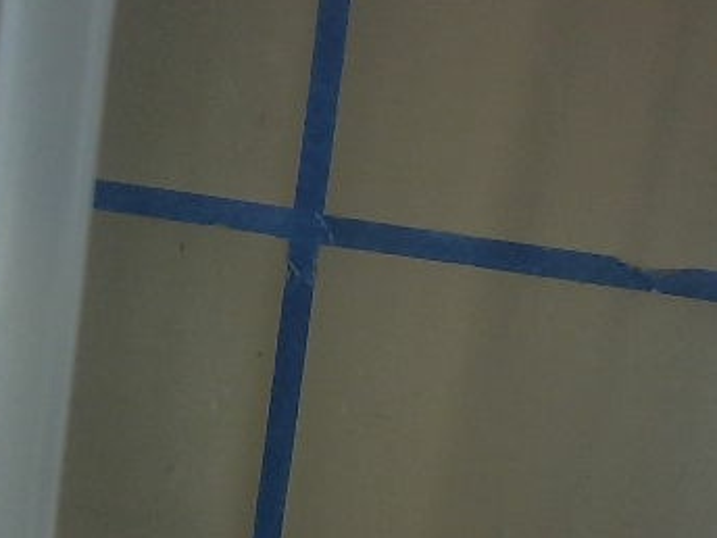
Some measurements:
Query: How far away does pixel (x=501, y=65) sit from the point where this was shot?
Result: About 312 mm from the camera.
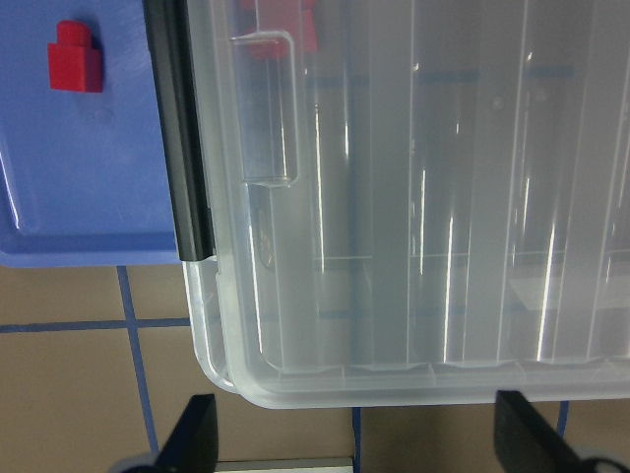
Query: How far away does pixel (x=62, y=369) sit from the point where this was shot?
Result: About 498 mm from the camera.
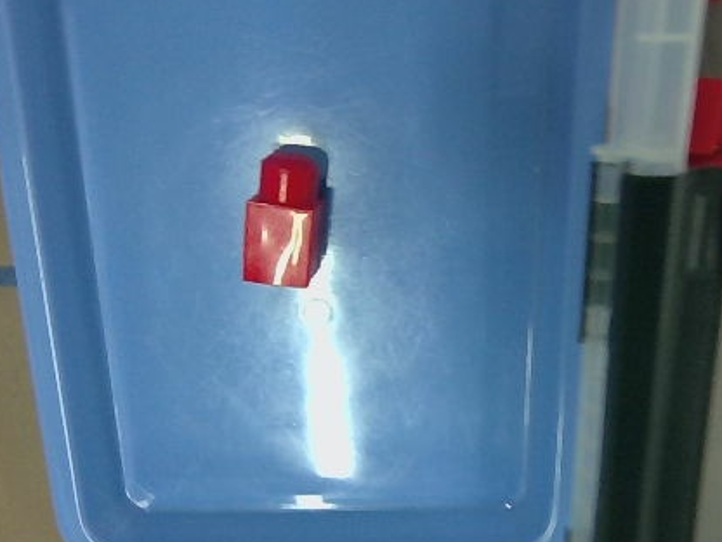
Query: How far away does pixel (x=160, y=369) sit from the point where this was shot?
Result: About 414 mm from the camera.
